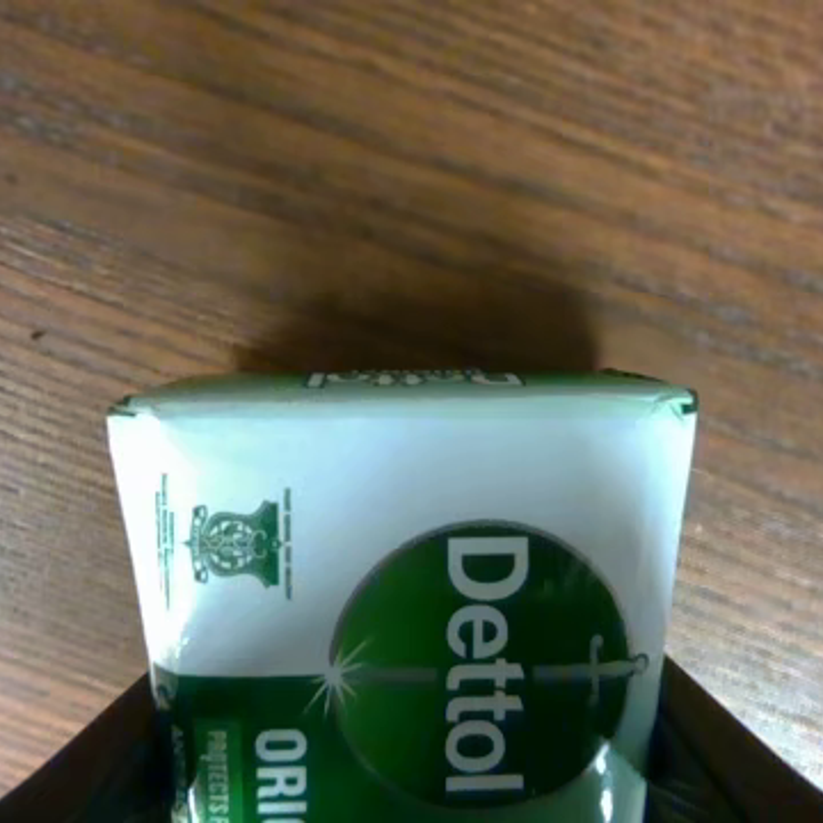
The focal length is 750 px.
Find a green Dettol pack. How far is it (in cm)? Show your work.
Position in the image: (403, 526)
Edges: (140, 596), (670, 596)
Apparent size = 670 - 140 = 530 px
Real size ~ 4.9 cm
Distance = focal length * real size / apparent size = 750 * 4.9 / 530 = 6.9 cm
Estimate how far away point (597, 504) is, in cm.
6.7
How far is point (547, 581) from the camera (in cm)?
6.8
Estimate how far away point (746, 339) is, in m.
0.097
